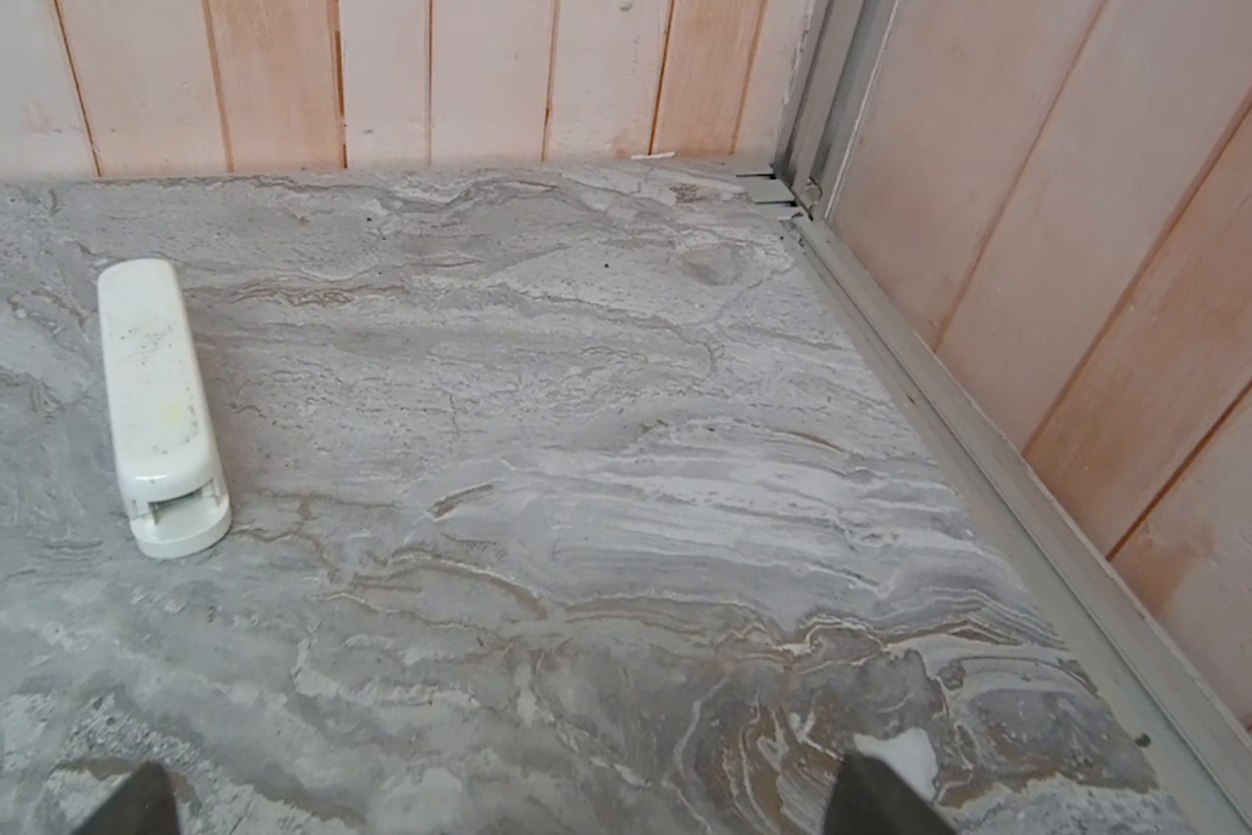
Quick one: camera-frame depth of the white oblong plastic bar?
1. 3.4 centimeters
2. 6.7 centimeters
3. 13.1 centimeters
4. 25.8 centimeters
4. 25.8 centimeters
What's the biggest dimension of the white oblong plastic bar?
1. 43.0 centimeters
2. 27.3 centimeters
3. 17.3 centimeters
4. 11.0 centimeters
4. 11.0 centimeters
